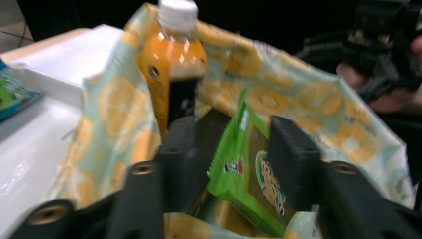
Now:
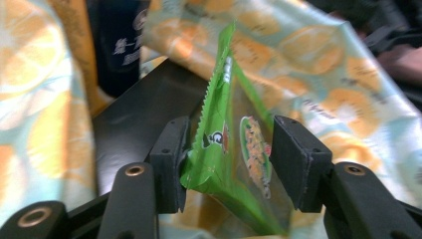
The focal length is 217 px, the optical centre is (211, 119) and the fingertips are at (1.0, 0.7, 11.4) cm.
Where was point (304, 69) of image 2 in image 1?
[316, 111]
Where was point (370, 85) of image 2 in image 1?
[364, 121]
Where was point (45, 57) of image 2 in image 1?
[141, 113]
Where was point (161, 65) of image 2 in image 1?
[209, 113]
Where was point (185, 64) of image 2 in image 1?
[225, 111]
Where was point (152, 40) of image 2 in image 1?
[202, 95]
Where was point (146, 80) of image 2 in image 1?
[198, 123]
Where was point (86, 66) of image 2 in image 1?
[161, 117]
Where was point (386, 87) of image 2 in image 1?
[374, 122]
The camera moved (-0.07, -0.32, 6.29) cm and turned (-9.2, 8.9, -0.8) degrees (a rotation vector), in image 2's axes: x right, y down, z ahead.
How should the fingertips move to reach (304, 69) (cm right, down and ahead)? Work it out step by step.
Same point in image 1: (316, 111)
Lens distortion: small
With the camera's turn undone = (316, 111) rotated by (9.2, -8.9, 0.8) degrees = (279, 78)
Parallax in x = 279 - 304 = -25 px
Pixels from centre = 279 - 211 = 68 px
Depth = (focal length * move right - pixels from centre * move ahead) / parallax = (217 * (-0.07) - 68 * 6.29) / (-25) = (-15.19 - 427.72) / (-25) = -442.91 / (-25) = 17.7 cm
Right of the camera = (x - centre x) * depth / focal length = (304 - 211) * 17.7 / 217 = 7.6 cm
Down from the camera = (y - centre y) * depth / focal length = (69 - 119) * 17.7 / 217 = -4.1 cm
Offset = (right, down, depth) - fingertips = (7.6, -4.1, 17.7) - (1.0, 0.7, 11.4) = (6.6, -4.8, 6.3) cm
Between the fingers? no
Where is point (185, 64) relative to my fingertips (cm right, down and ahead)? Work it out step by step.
Same point in image 1: (225, 111)
Lens distortion: small, but the shift is too small to rely on once the turn is undone
Estimated depth ~ 17.2 cm
Right of the camera = (x - centre x) * depth / focal length = (185 - 211) * 17.2 / 217 = -2.1 cm
Down from the camera = (y - centre y) * depth / focal length = (64 - 119) * 17.2 / 217 = -4.4 cm
Offset = (right, down, depth) - fingertips = (-2.1, -4.4, 17.2) - (1.0, 0.7, 11.4) = (-3.1, -5.1, 5.8) cm
Between the fingers? no
